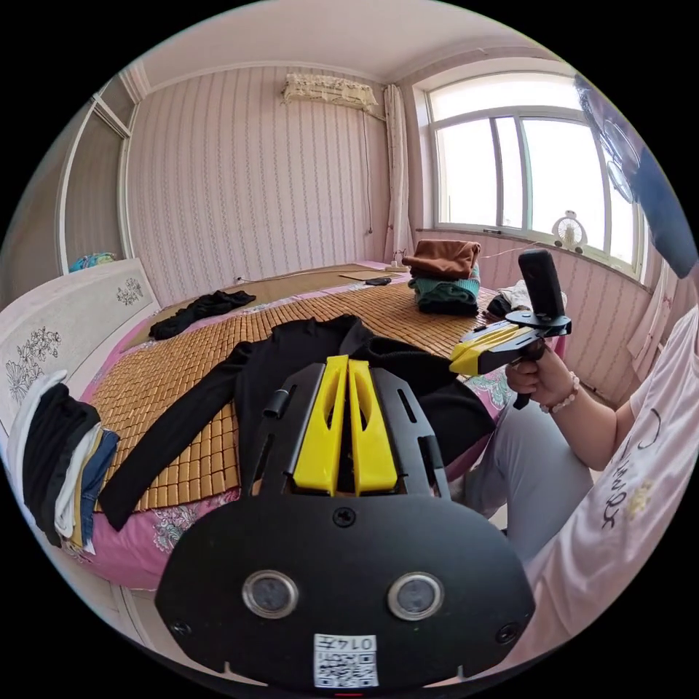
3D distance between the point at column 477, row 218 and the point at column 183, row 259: 3.05 m
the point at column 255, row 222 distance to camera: 1.67 m
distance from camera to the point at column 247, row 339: 0.73 m
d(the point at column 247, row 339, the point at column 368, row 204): 2.29 m
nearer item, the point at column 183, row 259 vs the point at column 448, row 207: The point at column 183, row 259
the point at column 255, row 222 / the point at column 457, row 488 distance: 2.58 m
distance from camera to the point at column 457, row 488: 0.72 m
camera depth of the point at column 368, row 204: 2.07 m
